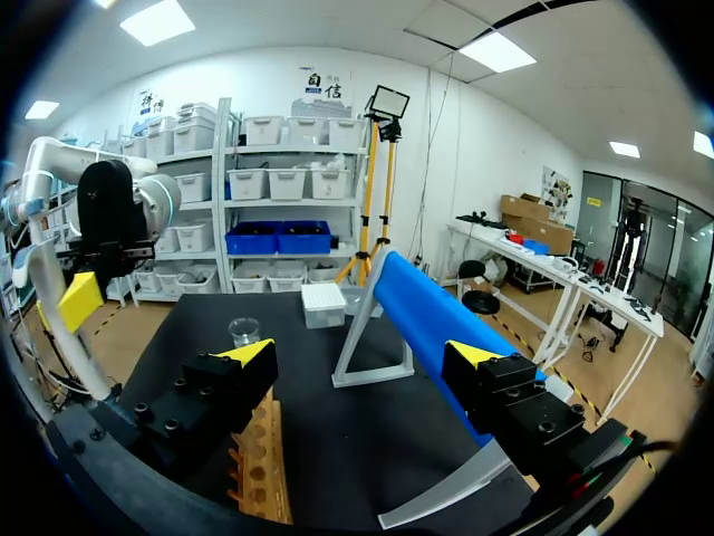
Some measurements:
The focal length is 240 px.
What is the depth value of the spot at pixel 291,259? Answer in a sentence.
The picture puts the spot at pixel 291,259 at a depth of 2.19 m.
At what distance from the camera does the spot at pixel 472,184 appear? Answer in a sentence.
Seen from the camera, the spot at pixel 472,184 lies at a depth of 2.67 m.
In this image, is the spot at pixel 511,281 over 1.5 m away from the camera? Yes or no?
Yes.
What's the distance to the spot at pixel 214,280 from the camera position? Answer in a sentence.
The spot at pixel 214,280 appears at a camera distance of 1.78 m.
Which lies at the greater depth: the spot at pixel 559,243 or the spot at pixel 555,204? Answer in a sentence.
For the spot at pixel 559,243 versus the spot at pixel 555,204, the deeper object is the spot at pixel 555,204.
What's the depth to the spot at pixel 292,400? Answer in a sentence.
The spot at pixel 292,400 sits 0.36 m from the camera.
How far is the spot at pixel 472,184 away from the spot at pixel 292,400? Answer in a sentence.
A string stretched from the spot at pixel 472,184 to the spot at pixel 292,400 would measure 3.04 m.
